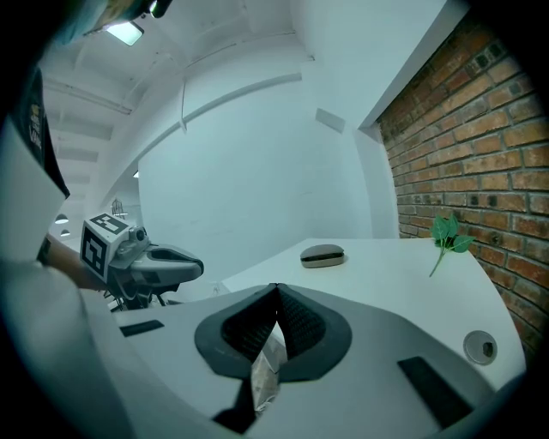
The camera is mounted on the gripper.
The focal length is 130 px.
i need the depth for point (248, 244)
1028 mm.
which one closer to camera, point (158, 207) or point (292, 120)?
Point (292, 120).
Estimate the distance between the camera and point (256, 183).
962 mm.
